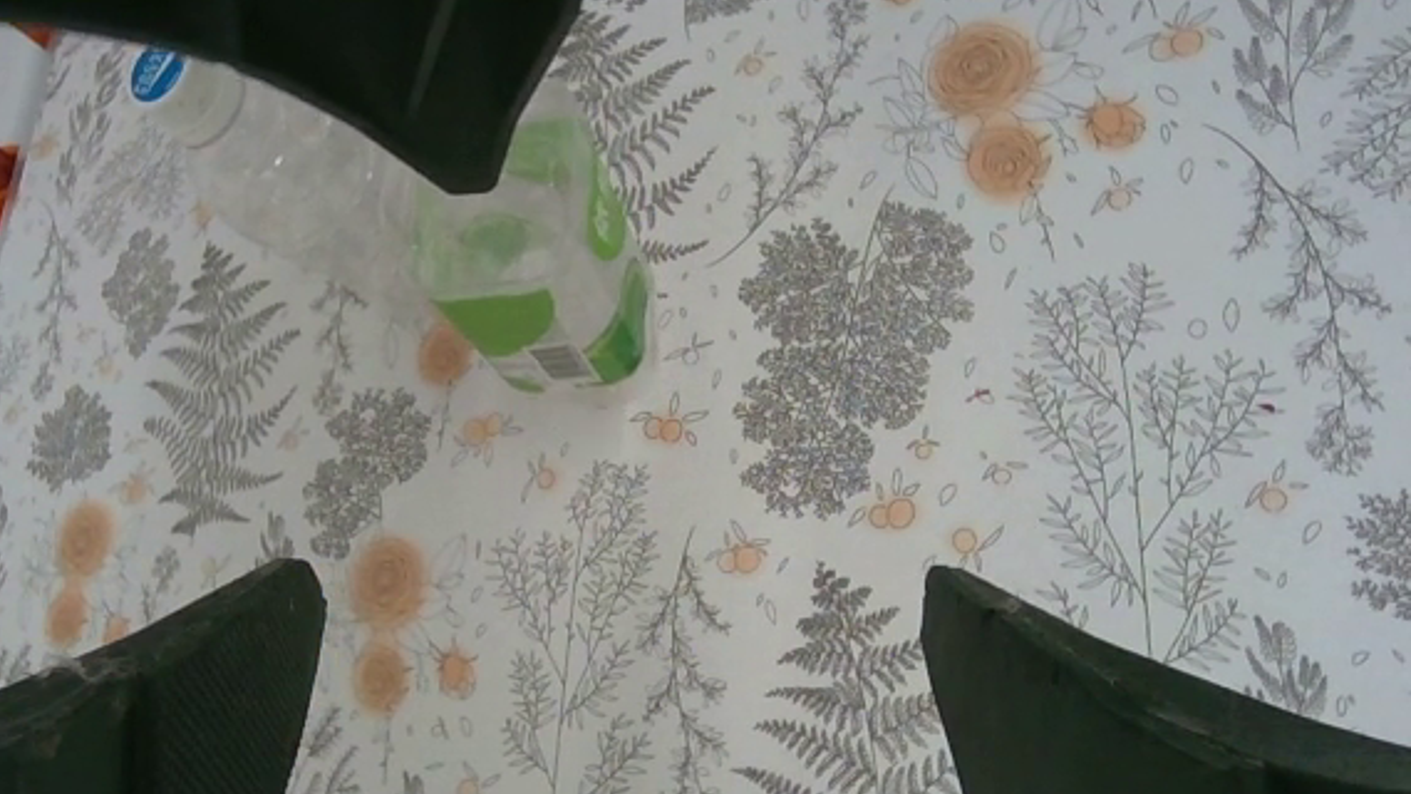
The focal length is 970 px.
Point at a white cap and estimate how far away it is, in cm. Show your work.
Position in the image: (189, 98)
Opposite edges: (129, 84), (233, 115)
Apparent span = sqrt((233 - 129)**2 + (115 - 84)**2) = 109 px
True span ~ 3.4 cm
Distance = focal length * true span / apparent span = 970 * 3.4 / 109 = 30.3 cm
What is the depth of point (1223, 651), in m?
0.310
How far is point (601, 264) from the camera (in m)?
0.293
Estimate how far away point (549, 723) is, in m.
0.392
